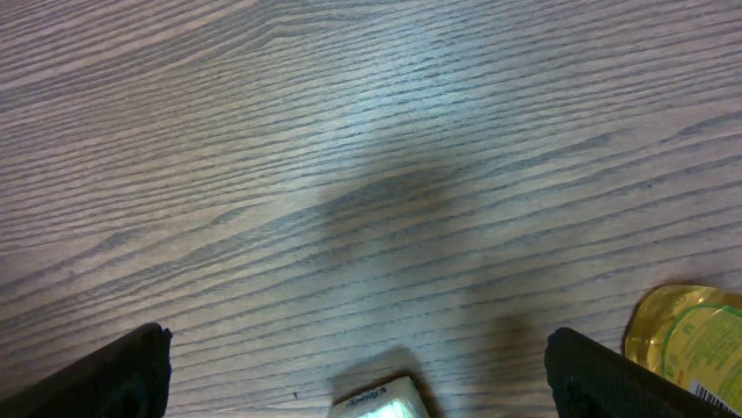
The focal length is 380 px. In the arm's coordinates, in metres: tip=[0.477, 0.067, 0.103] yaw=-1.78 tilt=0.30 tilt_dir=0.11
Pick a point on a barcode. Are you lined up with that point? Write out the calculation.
Barcode: at (717, 401)
Where the gripper would land: (387, 245)
Gap right in the image ≈ 0.123 m
Gap up in the image ≈ -0.040 m
Image right, in the arm's axes = (cos(yaw), sin(yaw)) = (cos(-1.78), sin(-1.78)) = (-0.208, -0.978)
Image up, in the arm's axes = (-sin(yaw), cos(yaw)) = (0.978, -0.208)
Move = gap right * image right + gap up * image up = 0.123 * (-0.208, -0.978) + (-0.040) * (0.978, -0.208) = (-0.065, -0.112) m
Goal = tip + move = (0.477, 0.067) + (-0.065, -0.112) = (0.412, -0.045) m
Distance to move = sqrt((-0.065)^2 + (-0.112)^2) = 0.129 m
Lined up (within 0.02 m)? 0.129 >= 0.02, so no
